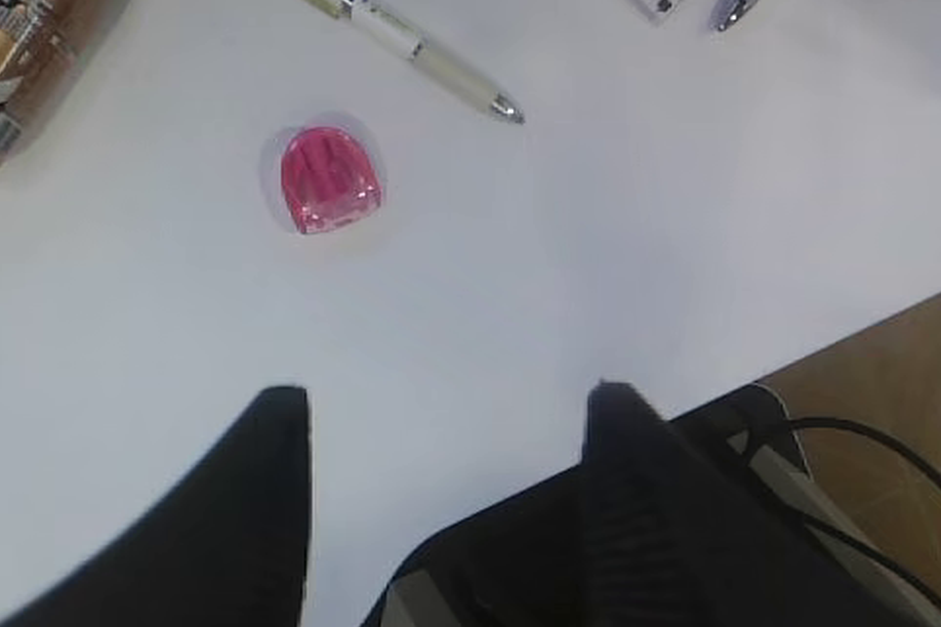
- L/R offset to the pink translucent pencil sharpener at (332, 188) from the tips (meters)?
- left by 0.043 meters
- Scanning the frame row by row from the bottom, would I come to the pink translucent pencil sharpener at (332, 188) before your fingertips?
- no
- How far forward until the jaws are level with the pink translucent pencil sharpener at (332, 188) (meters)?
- 0.258 meters
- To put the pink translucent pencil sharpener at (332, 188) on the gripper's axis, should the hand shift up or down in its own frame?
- down
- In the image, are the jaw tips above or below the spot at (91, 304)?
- below
